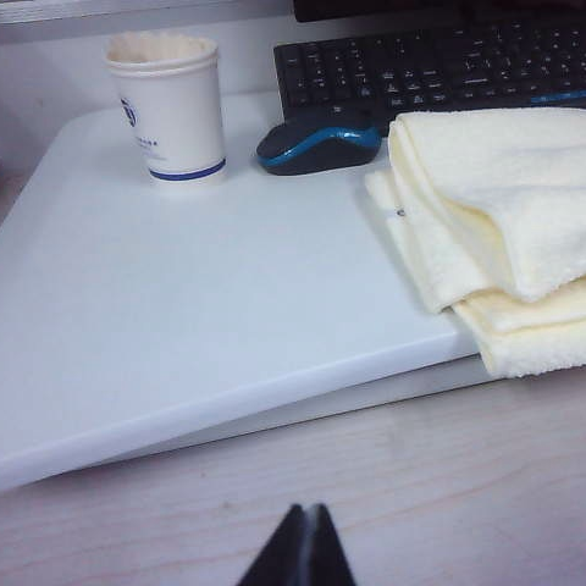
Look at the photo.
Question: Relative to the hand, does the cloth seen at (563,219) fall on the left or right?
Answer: right

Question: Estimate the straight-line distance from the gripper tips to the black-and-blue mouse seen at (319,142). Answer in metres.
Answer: 0.340 metres

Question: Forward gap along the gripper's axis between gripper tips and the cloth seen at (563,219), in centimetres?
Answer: 18.4 centimetres

